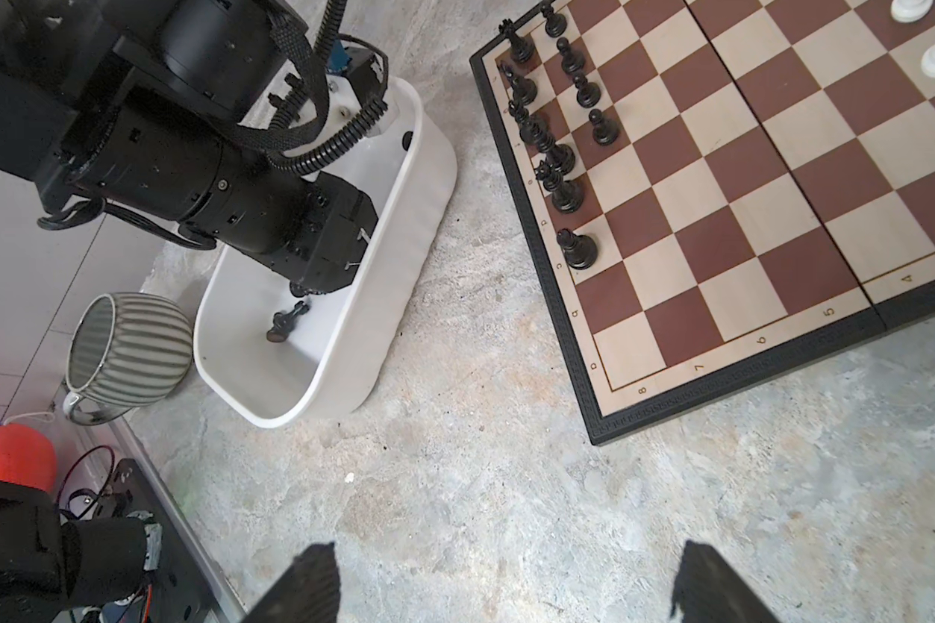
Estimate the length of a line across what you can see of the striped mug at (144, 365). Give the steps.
Physical span ~ 11.2 cm
Edge pixels: (70, 349), (186, 375)
Span in the image = sqrt((186 - 70)**2 + (375 - 349)**2) = 119 px
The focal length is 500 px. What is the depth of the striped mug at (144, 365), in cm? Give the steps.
Distance = focal length * physical span / span in the image = 500 * 11.2 / 119 = 47.1 cm
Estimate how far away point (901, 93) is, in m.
0.24
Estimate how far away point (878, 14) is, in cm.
25.7
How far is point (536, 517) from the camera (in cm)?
29.5
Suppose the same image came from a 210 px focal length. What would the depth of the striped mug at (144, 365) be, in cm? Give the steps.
Distance = focal length * physical span / span in the image = 210 * 11.2 / 119 = 19.8 cm
